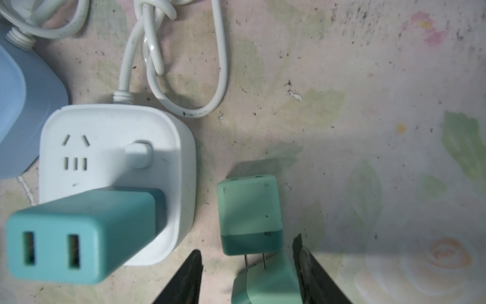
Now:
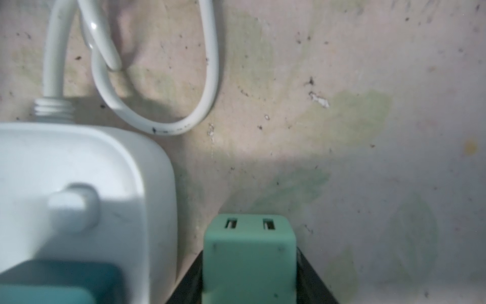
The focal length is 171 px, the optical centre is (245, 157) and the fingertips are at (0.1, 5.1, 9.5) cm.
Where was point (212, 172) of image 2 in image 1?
[221, 144]
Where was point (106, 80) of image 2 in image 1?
[155, 81]
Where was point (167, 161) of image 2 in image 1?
[191, 135]
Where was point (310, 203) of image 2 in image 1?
[289, 167]
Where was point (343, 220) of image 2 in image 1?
[313, 180]
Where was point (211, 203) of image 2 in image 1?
[220, 166]
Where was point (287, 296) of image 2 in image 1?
[274, 216]
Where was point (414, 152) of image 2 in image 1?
[362, 131]
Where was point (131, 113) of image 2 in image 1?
[169, 102]
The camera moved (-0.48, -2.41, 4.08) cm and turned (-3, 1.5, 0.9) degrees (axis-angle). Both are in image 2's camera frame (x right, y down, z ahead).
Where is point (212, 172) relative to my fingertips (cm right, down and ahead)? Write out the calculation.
Same point in image 1: (221, 144)
Lens distortion: small, but non-square pixels can throw off triangulation
Estimated depth ≈ 9.5 cm
Right of the camera = (x − centre x) × depth ÷ focal length = (212 − 245) × 9.5 ÷ 171 = -1.8 cm
Down from the camera = (y − centre y) × depth ÷ focal length = (172 − 157) × 9.5 ÷ 171 = 0.8 cm
Offset = (right, down, depth) − fingertips = (-1.8, 0.8, 9.5) − (0.1, 5.1, 9.5) = (-1.9, -4.3, 0.0) cm
Would closing now pinch that exact spot? no
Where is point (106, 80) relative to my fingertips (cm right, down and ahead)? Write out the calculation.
Same point in image 1: (155, 81)
Lens distortion: small
Corrected for the turn = (155, 81) rotated by (3, -1.5, -0.9) degrees = (146, 70)
Disparity in x = 146 − 106 = 40 px
Pixels from centre = 146 − 245 = -99 px
Depth = (focal length × move right − pixels from centre × move ahead) ÷ disparity = (171 × (-0.48) − (-99) × 4.08) ÷ 40 = (-82.08 − (-403.92)) ÷ 40 = 321.84 ÷ 40 = 8.0 cm
Right of the camera ≈ -6.6 cm
Down from the camera ≈ -3.4 cm
Offset = (right, down, depth) − fingertips = (-6.6, -3.4, 8.0) − (0.1, 5.1, 9.5) = (-6.7, -8.5, -1.5) cm
Would closing now pinch that exact spot? no
